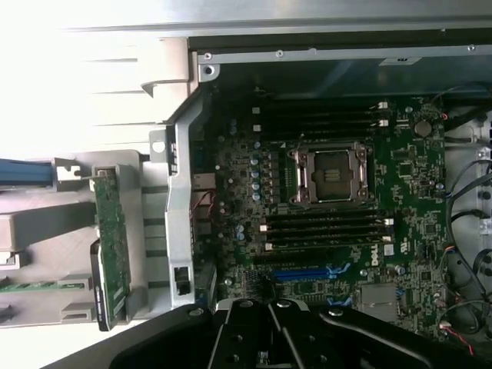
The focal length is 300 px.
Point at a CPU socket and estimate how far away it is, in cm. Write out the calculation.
Pixel: (332, 169)
Edges: (296, 176), (366, 173)
Apparent span = √((366 - 296)² + (176 - 173)²) = 70 px
Real span ≈ 8.4 cm
Distance = focal length · real span / apparent span = 300 · 8.4 / 70 = 36.0 cm
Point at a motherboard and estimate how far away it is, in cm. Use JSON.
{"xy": [318, 196], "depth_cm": 36.0}
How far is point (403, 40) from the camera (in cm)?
21.0
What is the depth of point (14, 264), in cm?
35.5
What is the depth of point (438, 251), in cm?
37.1
